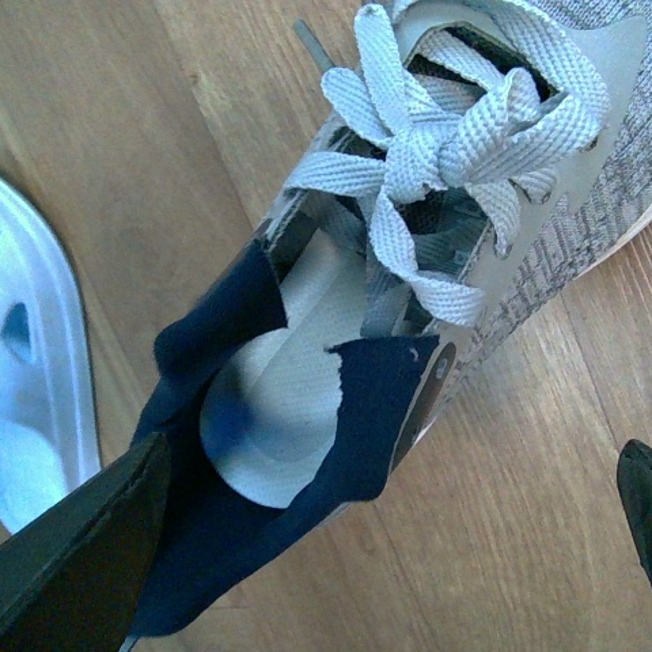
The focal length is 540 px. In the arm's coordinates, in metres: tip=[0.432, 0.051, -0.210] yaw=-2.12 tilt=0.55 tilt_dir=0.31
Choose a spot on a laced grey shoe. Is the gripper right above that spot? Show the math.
Laced grey shoe: at (505, 139)
Spot straight below the gripper: (396, 450)
Offset right in the picture: about 0.017 m
Offset up in the picture: about 0.055 m
Picture right, in the arm's axes = (cos(yaw), sin(yaw)) = (cos(-2.12), sin(-2.12)) = (-0.522, -0.853)
Picture up, in the arm's axes = (-sin(yaw), cos(yaw)) = (0.853, -0.522)
Move = offset right * picture right + offset up * picture up = 0.017 * (-0.522, -0.853) + 0.055 * (0.853, -0.522) = (0.038, -0.043) m
Target = tip + move = (0.432, 0.051) + (0.038, -0.043) = (0.470, 0.008) m
Length of the move = sqrt(0.038^2 + (-0.043)^2) = 0.057 m
Lined up (within 0.02 m)? 0.057 >= 0.02, so no
